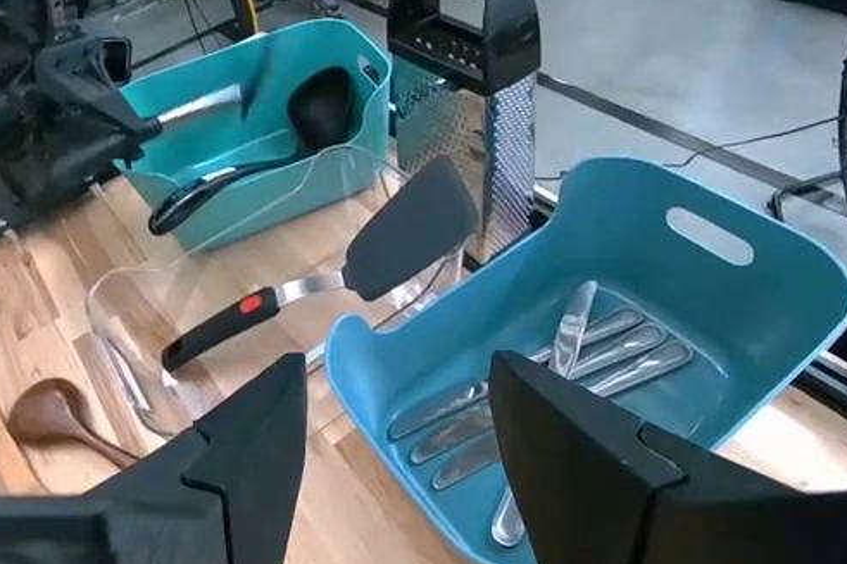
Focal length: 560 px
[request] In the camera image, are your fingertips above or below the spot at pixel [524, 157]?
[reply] below
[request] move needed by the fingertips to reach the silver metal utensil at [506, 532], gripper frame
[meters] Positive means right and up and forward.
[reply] 0.085, -0.218, 0.176
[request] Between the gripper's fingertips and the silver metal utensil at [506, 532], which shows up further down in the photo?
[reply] the silver metal utensil at [506, 532]
